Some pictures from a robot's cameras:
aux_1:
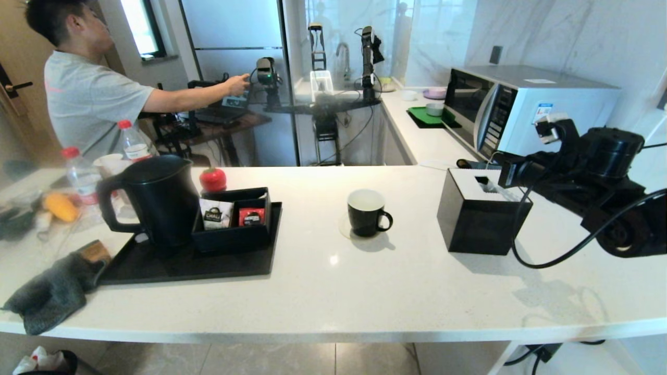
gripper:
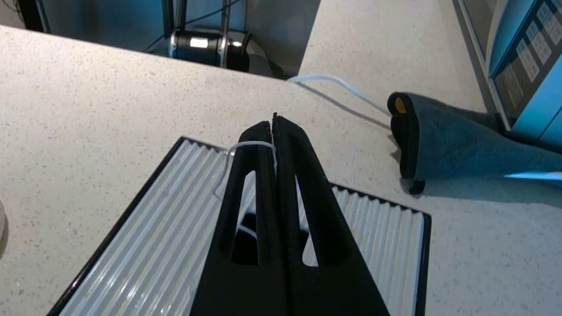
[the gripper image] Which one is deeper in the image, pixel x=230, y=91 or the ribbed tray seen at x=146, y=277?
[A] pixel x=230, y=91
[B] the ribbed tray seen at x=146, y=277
A
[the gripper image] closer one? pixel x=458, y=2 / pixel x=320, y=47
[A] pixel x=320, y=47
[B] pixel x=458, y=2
A
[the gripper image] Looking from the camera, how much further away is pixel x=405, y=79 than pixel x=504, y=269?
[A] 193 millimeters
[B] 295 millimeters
A
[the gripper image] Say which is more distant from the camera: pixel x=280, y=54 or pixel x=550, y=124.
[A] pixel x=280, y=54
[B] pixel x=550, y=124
A
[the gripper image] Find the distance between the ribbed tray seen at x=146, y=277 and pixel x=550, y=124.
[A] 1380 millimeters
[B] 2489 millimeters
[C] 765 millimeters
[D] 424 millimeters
D
